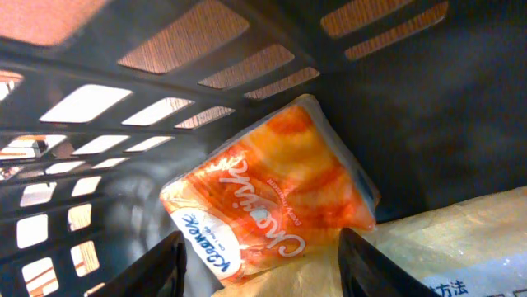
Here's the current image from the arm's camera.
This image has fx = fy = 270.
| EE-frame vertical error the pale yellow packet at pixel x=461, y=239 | Up: 1.8 centimeters |
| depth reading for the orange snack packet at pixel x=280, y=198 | 9.3 centimeters |
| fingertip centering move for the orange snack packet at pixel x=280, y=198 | Right: 0.7 centimeters; up: 1.6 centimeters |
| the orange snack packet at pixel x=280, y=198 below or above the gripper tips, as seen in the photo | Above |
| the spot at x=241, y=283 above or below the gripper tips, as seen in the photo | Below |
